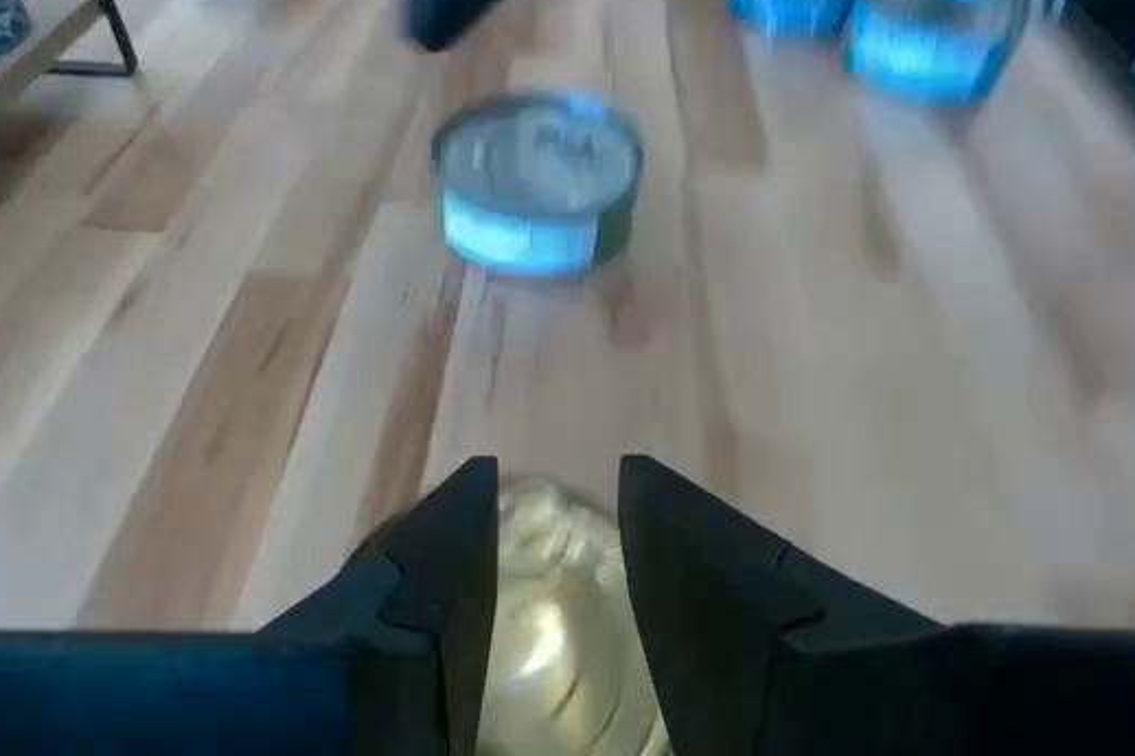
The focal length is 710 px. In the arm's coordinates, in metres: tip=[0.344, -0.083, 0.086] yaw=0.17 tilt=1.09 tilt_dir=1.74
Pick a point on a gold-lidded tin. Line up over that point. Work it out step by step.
Gold-lidded tin: at (568, 700)
Spot straight below the gripper: (542, 696)
Gap right in the picture ≈ 0.007 m
Gap up in the picture ≈ -0.001 m
Picture right, in the arm's axes = (cos(yaw), sin(yaw)) = (cos(0.17), sin(0.17)) = (0.986, 0.169)
Picture up, in the arm's axes = (-sin(yaw), cos(yaw)) = (-0.169, 0.986)
Move = gap right × picture right + gap up × picture up = 0.007 × (0.986, 0.169) + (-0.001) × (-0.169, 0.986) = (0.007, 0.000) m
Goal = tip + move = (0.344, -0.083) + (0.007, 0.000) = (0.351, -0.083) m
Length of the move = √(0.007² + 0.000²) = 0.007 m
Lined up before moving (within 0.02 m)? 0.007 < 0.02, so yes
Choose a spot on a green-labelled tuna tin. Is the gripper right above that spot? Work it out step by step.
Green-labelled tuna tin: at (537, 154)
Spot straight below the gripper: (542, 696)
Gap right in the picture ≈ 0.003 m
Gap up in the picture ≈ 0.186 m
Picture right, in the arm's axes = (cos(yaw), sin(yaw)) = (cos(0.17), sin(0.17)) = (0.986, 0.169)
Picture up, in the arm's axes = (-sin(yaw), cos(yaw)) = (-0.169, 0.986)
Move = gap right × picture right + gap up × picture up = 0.003 × (0.986, 0.169) + 0.186 × (-0.169, 0.986) = (-0.028, 0.184) m
Goal = tip + move = (0.344, -0.083) + (-0.028, 0.184) = (0.316, 0.101) m
Length of the move = √((-0.028)² + 0.184²) = 0.186 m
Lined up (within 0.02 m)? 0.186 ≥ 0.02, so no
